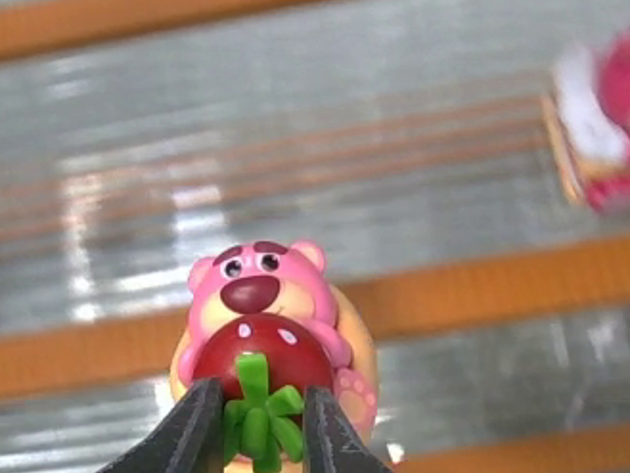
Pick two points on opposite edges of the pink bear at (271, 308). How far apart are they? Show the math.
Actual size ~ 3.6 cm
Edges: (189, 317), (335, 302)
Size in pixels = sqrt((335 - 189)**2 + (317 - 302)**2) = 147 px
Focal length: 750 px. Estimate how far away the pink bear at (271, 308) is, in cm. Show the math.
Depth = focal length * actual size / size in pixels = 750 * 3.6 / 147 = 18.4 cm
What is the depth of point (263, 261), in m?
0.183
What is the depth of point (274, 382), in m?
0.155
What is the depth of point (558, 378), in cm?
36.4
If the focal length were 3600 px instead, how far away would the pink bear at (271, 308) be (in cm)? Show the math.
Depth = focal length * actual size / size in pixels = 3600 * 3.6 / 147 = 88.2 cm
